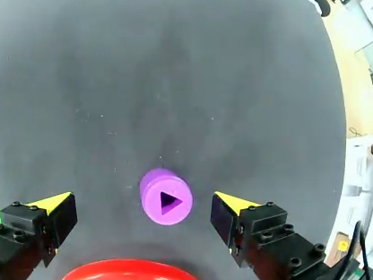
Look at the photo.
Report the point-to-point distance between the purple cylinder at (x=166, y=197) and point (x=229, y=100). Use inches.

approximately 4.4 in

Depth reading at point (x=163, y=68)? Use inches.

approximately 6.6 in

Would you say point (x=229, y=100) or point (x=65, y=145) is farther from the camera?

point (x=229, y=100)

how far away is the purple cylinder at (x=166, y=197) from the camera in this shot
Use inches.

approximately 4.5 in

